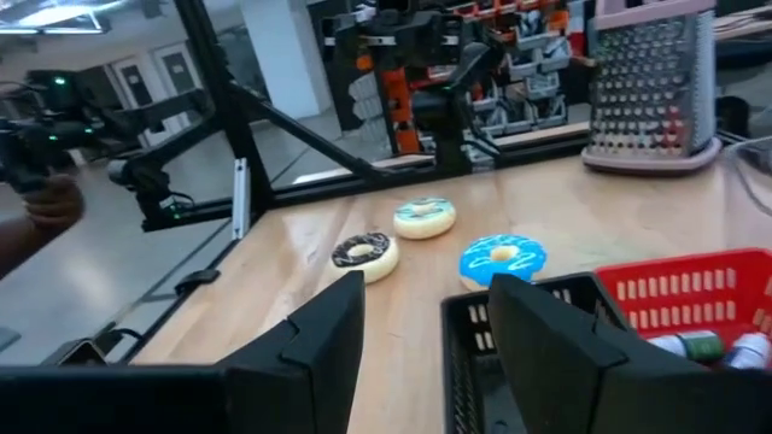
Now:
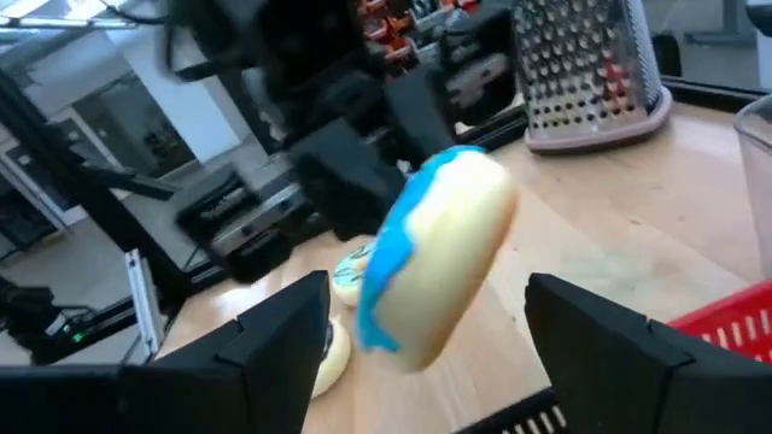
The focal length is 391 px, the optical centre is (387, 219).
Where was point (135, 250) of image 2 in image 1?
[244, 159]
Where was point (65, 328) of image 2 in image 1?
[172, 207]
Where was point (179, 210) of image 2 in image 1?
moved
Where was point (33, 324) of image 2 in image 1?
[151, 197]
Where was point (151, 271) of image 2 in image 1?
[250, 180]
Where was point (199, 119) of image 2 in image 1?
[289, 82]
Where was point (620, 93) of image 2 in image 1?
[672, 133]
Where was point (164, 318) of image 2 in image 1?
[250, 217]
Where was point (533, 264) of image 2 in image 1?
[552, 237]
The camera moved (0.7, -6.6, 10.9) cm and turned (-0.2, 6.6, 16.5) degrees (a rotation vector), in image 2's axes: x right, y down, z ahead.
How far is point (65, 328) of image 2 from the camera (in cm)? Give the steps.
In image 1: (172, 207)
Lens distortion: small
With the camera's turn undone = (172, 207) rotated by (0.2, -6.6, -16.5) degrees = (116, 278)
Disparity in x = 116 - 65 = 51 px
Pixels from centre = 116 - 387 = -271 px
Depth = (focal length × move right - pixels from centre × move ahead) / disparity = (391 × 0.7 - (-271) × 10.9) / 51 = (273.7 - (-2953.9)) / 51 = 3227.6 / 51 = 63.3 cm
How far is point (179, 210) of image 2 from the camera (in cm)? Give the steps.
In image 1: it moved, so can't triangulate
Depth ≈ 16.6 cm
